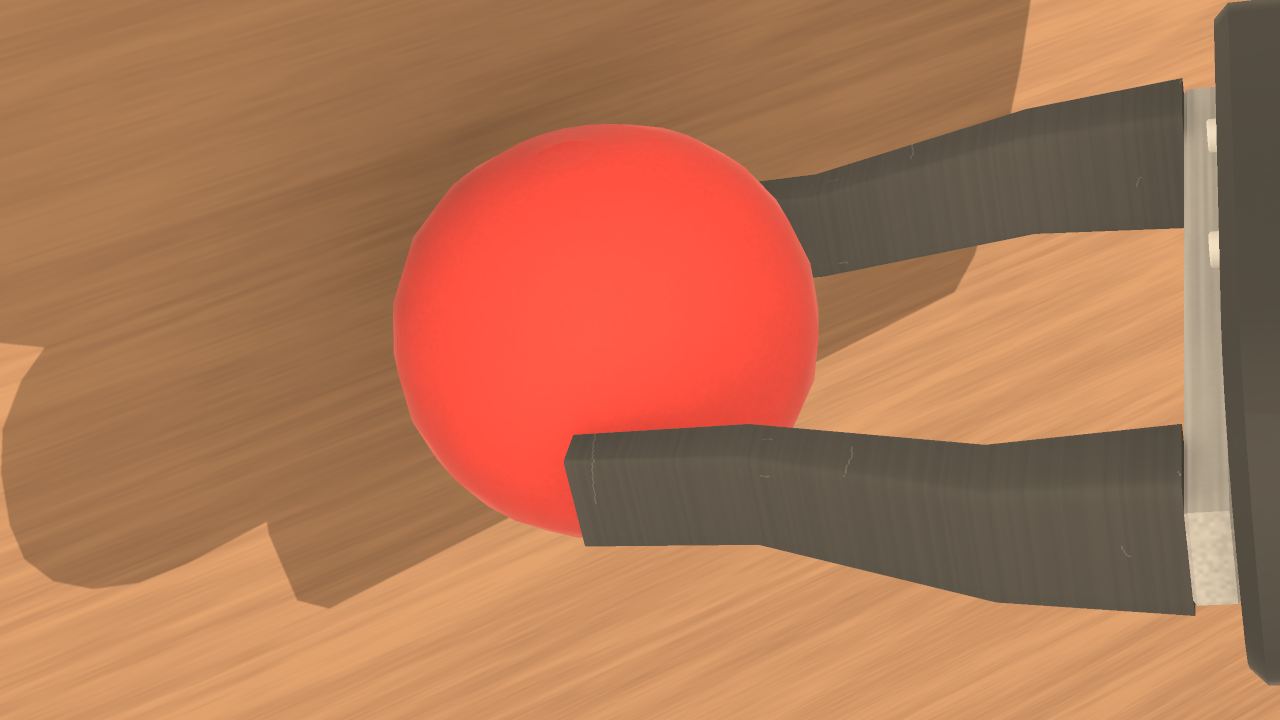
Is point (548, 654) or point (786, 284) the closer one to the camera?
point (786, 284)

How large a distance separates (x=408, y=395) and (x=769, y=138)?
0.101 meters

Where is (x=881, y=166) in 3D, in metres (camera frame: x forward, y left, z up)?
(0.394, -0.039, 0.031)

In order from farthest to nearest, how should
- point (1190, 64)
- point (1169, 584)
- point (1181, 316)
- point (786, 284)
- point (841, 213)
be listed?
1. point (1181, 316)
2. point (1190, 64)
3. point (841, 213)
4. point (786, 284)
5. point (1169, 584)

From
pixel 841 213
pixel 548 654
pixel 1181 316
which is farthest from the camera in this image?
pixel 1181 316

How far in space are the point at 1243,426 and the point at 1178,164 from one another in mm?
105

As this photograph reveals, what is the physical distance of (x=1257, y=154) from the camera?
334mm

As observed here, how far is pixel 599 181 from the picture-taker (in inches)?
13.79

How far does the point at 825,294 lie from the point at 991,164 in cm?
7.7

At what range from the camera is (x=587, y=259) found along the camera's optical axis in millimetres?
342

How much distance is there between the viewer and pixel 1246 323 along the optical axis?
0.978ft

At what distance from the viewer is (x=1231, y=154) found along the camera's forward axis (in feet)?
1.101

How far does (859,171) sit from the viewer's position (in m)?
0.395

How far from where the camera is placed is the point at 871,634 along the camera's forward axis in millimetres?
528

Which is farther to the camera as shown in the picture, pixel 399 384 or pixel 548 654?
pixel 548 654

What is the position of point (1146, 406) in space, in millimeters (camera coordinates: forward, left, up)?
(551, -115, -11)

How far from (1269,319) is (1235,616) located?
0.344m

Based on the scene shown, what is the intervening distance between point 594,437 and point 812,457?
0.034 meters

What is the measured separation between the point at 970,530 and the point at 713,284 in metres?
0.056

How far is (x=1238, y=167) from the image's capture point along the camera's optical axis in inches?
13.05

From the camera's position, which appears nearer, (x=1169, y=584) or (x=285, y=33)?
(x=1169, y=584)

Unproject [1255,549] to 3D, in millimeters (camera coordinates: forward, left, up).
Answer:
(292, -74, -23)

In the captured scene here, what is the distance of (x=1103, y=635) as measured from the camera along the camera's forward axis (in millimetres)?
589
